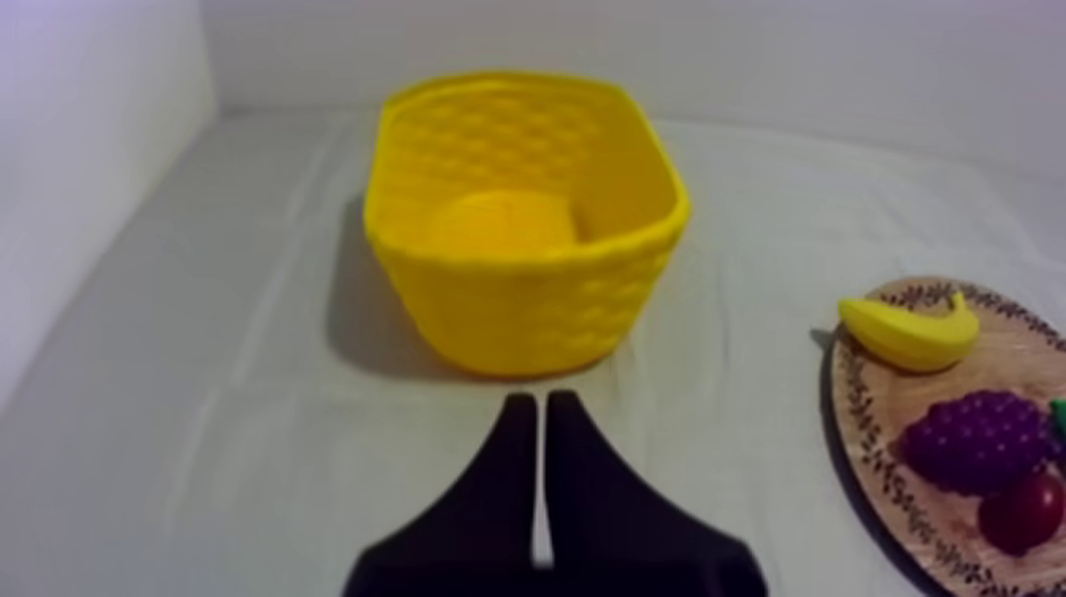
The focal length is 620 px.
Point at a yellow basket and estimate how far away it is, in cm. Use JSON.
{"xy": [538, 135], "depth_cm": 50.3}
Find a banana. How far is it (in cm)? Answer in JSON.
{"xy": [919, 343], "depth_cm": 38.4}
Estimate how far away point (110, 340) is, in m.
0.416
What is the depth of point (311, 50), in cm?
64.2
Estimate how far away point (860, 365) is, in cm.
40.3
